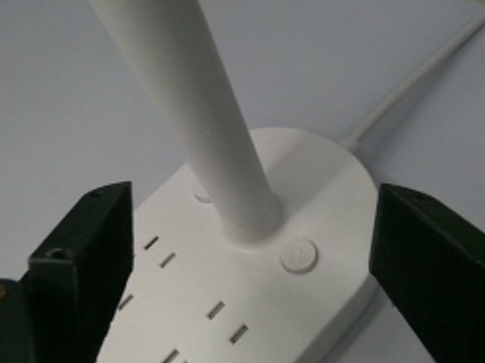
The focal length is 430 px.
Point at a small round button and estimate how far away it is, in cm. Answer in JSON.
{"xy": [298, 255], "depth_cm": 16.3}
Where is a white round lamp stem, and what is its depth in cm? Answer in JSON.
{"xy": [188, 91], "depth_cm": 10.9}
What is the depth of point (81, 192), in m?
0.265
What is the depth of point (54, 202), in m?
0.268
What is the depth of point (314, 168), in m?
0.185
